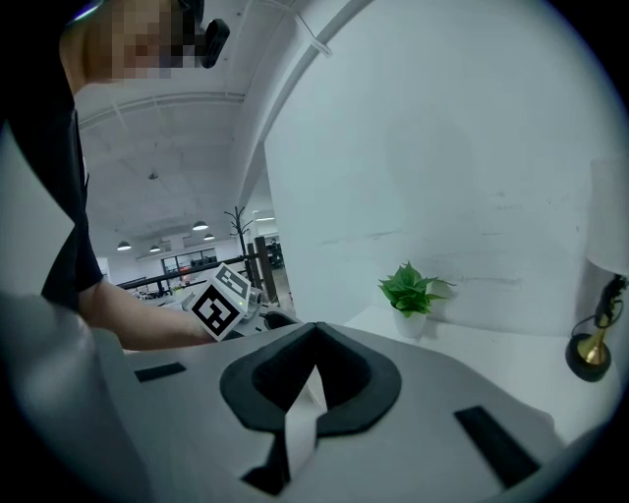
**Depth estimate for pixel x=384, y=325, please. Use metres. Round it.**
about 0.43 m

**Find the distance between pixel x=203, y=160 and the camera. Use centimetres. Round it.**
about 276 cm

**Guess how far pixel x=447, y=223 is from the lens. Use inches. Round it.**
about 12 in

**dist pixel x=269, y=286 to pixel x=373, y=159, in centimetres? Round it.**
about 236 cm

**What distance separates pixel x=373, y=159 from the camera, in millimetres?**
about 444 mm

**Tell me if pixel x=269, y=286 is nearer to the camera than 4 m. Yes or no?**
yes

